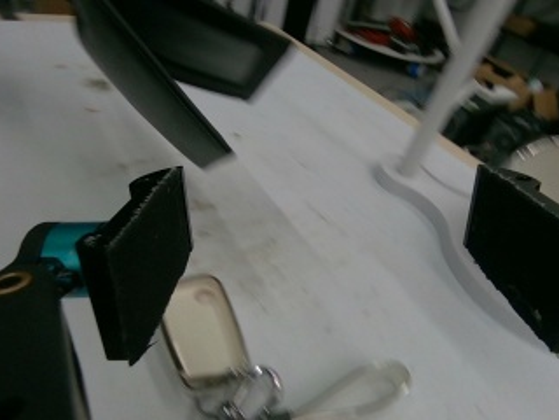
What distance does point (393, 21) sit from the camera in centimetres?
268.7

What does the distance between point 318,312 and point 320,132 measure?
24.4 centimetres

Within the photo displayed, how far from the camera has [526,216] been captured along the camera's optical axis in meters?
0.085

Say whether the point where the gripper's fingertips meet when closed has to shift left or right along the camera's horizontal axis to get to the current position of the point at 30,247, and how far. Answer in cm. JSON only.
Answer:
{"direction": "left", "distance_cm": 6.7}

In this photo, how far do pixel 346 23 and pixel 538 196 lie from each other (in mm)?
2947

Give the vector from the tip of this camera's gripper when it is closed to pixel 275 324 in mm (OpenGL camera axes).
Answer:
(-17, -62, -120)

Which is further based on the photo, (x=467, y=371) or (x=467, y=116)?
(x=467, y=116)

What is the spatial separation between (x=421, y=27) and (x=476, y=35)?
3155mm

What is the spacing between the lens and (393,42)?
102.95 inches

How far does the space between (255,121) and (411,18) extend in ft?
10.078

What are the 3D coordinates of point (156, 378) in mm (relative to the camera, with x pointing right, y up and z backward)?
(-63, -86, -196)

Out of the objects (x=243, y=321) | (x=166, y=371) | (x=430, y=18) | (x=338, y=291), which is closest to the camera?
(x=166, y=371)

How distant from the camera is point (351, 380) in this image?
0.703ft

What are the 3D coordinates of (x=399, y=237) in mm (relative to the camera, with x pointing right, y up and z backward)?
(103, -23, -321)

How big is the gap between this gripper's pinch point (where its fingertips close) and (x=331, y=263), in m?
0.173

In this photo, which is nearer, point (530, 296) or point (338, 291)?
point (530, 296)

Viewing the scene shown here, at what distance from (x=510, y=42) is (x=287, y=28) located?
2.260 metres

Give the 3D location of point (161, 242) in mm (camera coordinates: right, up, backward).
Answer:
(-29, -8, -94)

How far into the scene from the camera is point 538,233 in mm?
81

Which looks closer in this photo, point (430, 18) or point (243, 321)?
point (243, 321)

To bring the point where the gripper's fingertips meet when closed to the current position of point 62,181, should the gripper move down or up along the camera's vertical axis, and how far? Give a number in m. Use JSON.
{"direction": "up", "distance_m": 0.030}

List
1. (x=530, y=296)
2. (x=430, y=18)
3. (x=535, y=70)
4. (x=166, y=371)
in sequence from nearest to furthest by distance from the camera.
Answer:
(x=530, y=296) → (x=166, y=371) → (x=535, y=70) → (x=430, y=18)

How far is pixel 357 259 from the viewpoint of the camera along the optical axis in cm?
28.9

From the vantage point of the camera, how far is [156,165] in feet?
1.062

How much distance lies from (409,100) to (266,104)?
6.935 feet

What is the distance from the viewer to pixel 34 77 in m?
0.388

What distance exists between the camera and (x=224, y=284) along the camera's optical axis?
247mm
